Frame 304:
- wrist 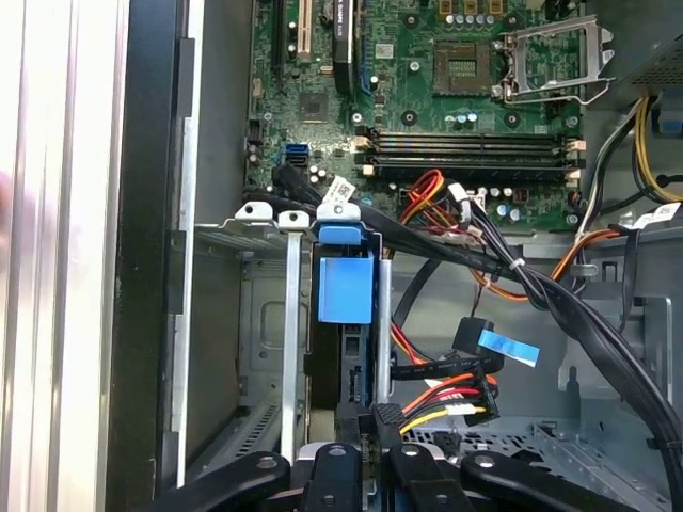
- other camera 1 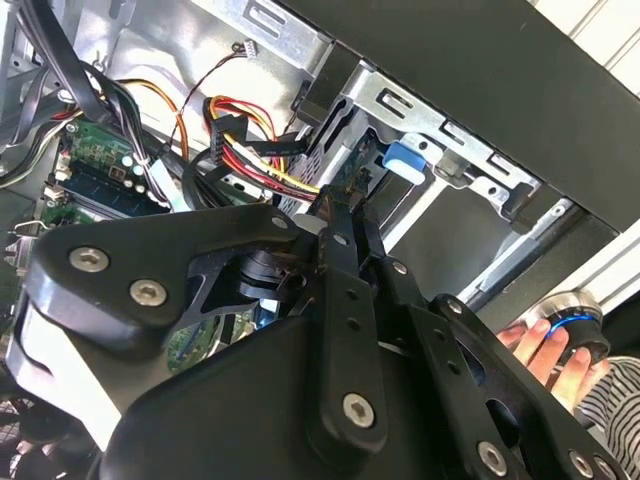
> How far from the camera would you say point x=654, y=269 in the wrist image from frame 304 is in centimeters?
22.4
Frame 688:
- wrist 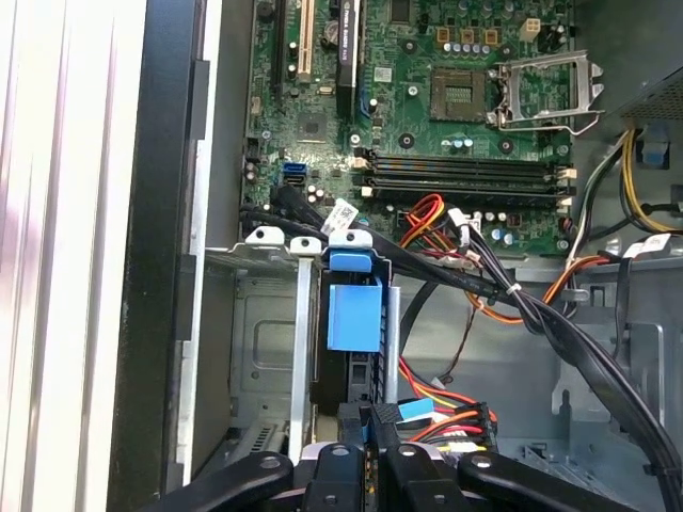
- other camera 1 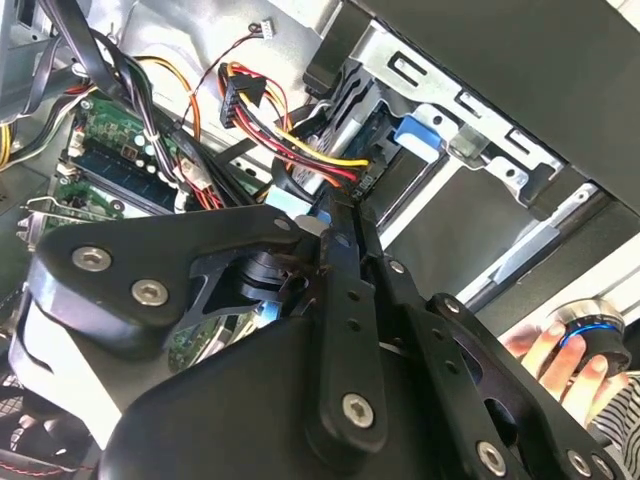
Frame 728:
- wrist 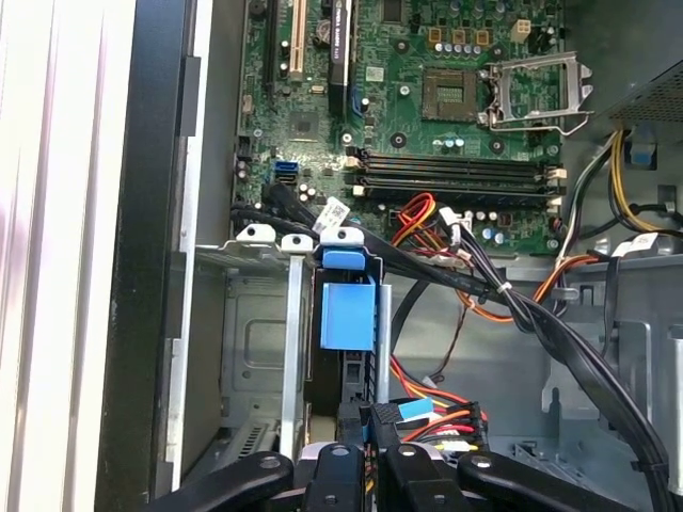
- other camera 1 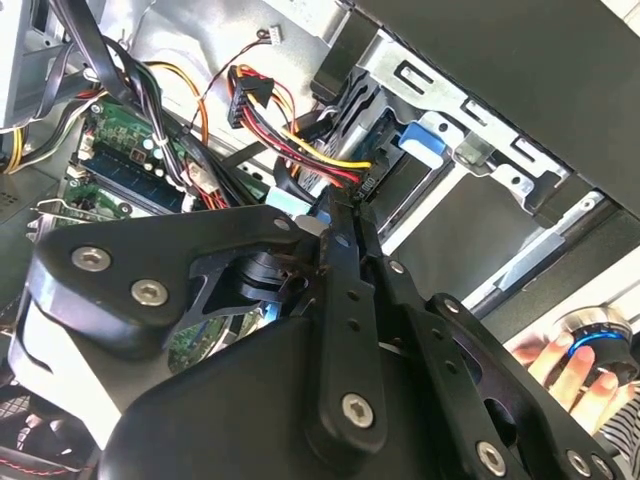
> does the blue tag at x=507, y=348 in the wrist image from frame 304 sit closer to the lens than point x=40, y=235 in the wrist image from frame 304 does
yes
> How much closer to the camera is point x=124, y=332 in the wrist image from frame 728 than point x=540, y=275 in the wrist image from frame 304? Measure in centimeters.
10.1
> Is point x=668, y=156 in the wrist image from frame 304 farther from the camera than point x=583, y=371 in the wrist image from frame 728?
yes
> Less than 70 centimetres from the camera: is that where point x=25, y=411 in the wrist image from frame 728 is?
yes
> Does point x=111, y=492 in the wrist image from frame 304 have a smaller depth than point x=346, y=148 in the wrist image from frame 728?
yes
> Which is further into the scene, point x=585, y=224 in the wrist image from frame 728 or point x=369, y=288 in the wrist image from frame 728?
point x=585, y=224 in the wrist image from frame 728
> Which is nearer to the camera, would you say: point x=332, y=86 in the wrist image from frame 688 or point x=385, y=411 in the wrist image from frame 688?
point x=385, y=411 in the wrist image from frame 688
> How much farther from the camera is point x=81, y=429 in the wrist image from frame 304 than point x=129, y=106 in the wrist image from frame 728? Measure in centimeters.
17.8
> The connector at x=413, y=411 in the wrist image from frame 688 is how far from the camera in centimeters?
16.6
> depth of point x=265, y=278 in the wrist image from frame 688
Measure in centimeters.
32.1
